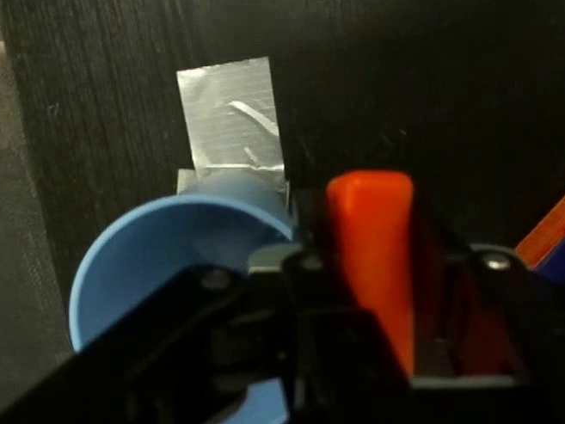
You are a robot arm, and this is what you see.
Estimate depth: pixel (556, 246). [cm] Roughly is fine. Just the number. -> 32
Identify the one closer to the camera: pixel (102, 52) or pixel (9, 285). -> pixel (102, 52)
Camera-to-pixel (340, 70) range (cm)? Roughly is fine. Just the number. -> 34
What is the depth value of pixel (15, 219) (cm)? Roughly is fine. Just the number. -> 139
